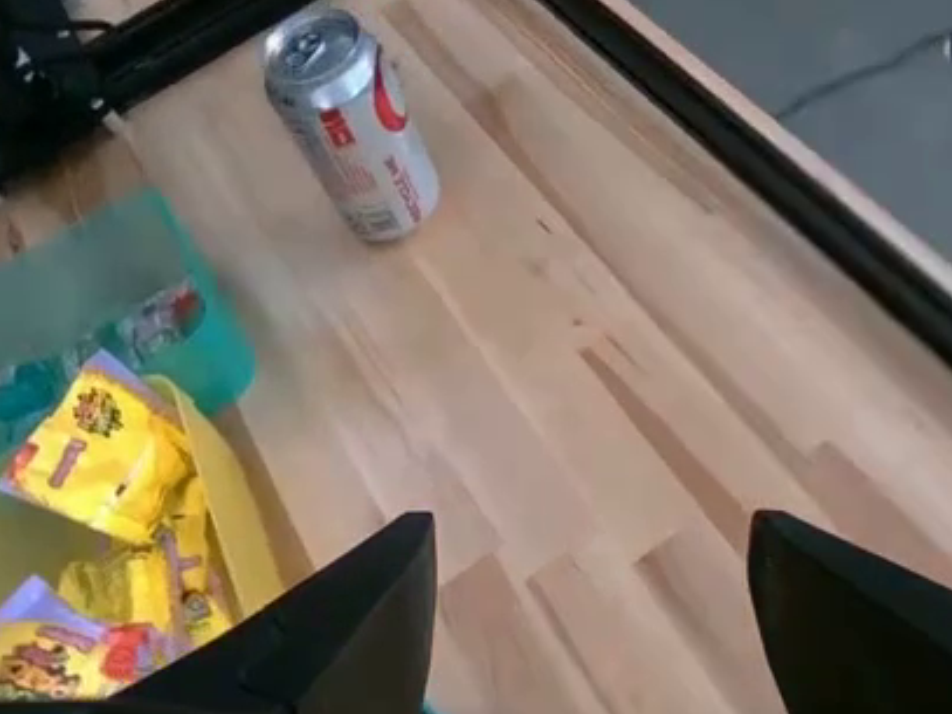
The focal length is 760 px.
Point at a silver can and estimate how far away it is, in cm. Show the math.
Position in the image: (333, 76)
Endpoints: (306, 152), (401, 92)
Size in pixels = √((401 − 306)² + (152 − 92)²) = 112 px
Real size ≈ 6.0 cm
Depth = focal length × real size ÷ size in pixels = 760 × 6.0 ÷ 112 = 40.7 cm
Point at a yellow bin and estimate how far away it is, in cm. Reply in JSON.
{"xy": [15, 541], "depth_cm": 38.4}
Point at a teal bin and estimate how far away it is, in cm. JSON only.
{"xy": [78, 282], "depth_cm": 46.2}
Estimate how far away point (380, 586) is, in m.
0.080
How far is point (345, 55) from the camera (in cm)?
37.8
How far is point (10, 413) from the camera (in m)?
0.458
